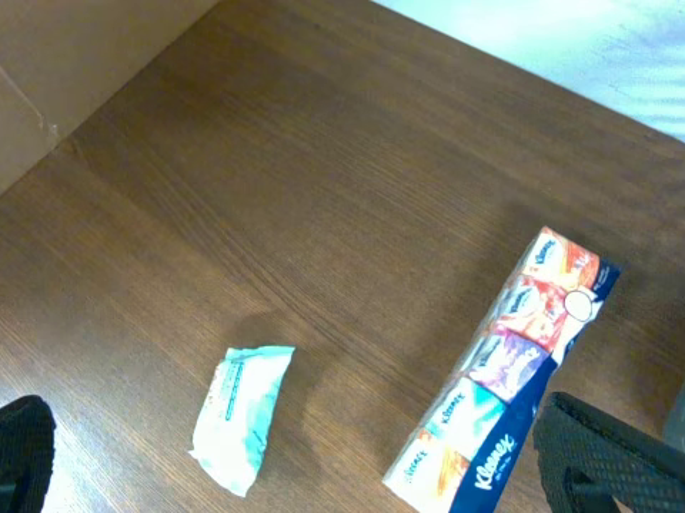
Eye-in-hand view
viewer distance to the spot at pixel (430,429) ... 0.369 meters
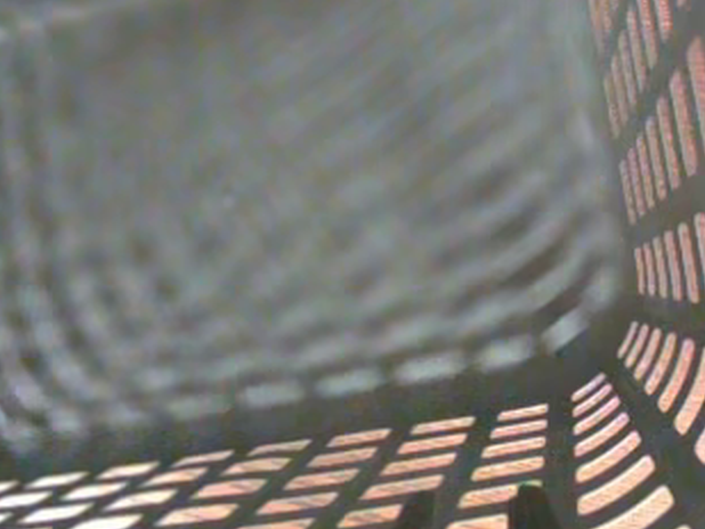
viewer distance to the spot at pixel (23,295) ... 0.399 meters
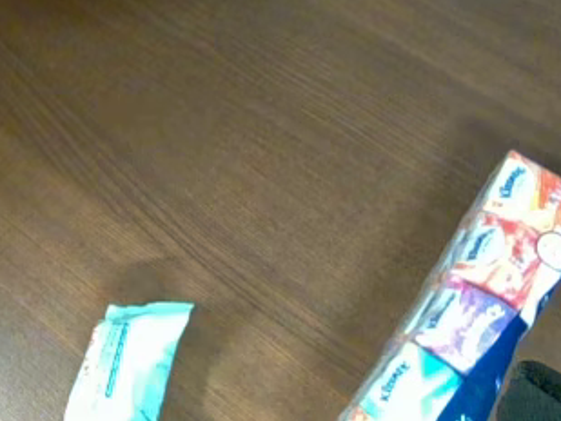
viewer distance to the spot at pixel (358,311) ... 0.451 meters
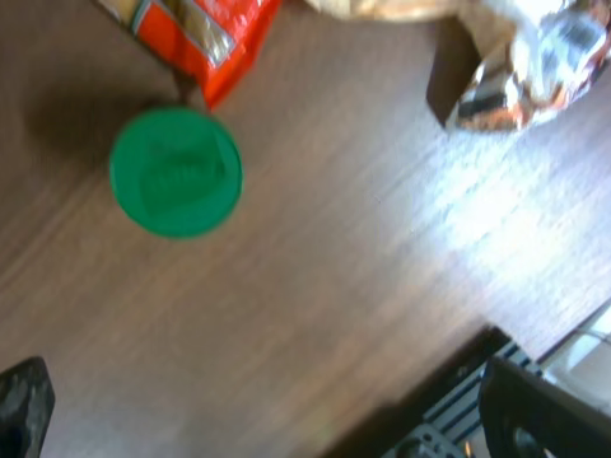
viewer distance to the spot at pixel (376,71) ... 0.287 meters
